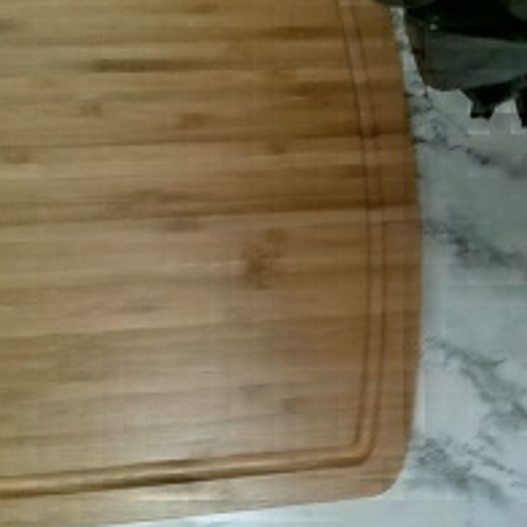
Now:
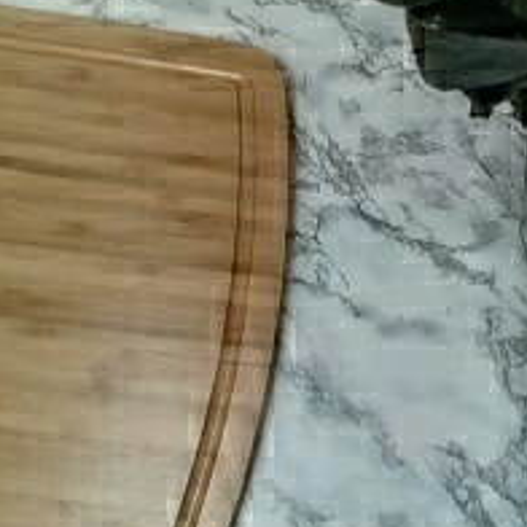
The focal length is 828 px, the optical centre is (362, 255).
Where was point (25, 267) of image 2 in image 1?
[150, 166]
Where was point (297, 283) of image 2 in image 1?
[417, 143]
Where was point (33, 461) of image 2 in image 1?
[204, 355]
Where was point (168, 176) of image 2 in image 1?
[272, 52]
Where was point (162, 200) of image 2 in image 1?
[272, 77]
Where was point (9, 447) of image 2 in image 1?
[177, 346]
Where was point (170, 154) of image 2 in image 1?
[269, 31]
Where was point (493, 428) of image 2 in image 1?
out of view
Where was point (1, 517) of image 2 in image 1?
[185, 417]
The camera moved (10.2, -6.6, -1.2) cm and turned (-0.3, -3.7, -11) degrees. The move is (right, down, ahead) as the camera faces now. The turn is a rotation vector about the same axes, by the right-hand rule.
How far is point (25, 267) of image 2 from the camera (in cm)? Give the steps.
Same point in image 1: (150, 166)
Lens distortion: small
Corrected for the turn = (150, 166) rotated by (0.3, 3.7, 11) degrees = (227, 130)
Disparity in x = 227 - 25 = 202 px
Pixels from centre = 227 - 362 = -135 px
Depth = (focal length × move right - pixels from centre × move ahead) / disparity = (828 × 10.2 - (-135) × (-1.2)) / 202 = (8445.6 - 162) / 202 = 8283.6 / 202 = 41.0 cm
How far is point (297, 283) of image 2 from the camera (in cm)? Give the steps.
Same point in image 1: (417, 143)
Lens distortion: small
Corrected for the turn = (417, 143) rotated by (0.3, 3.7, 11) degrees = (492, 156)
Disparity in x = 492 - 297 = 195 px
Pixels from centre = 492 - 362 = 130 px
Depth = (focal length × move right - pixels from centre × move ahead) / disparity = (828 × 10.2 - 130 × (-1.2)) / 195 = (8445.6 - (-156)) / 195 = 8601.6 / 195 = 44.1 cm
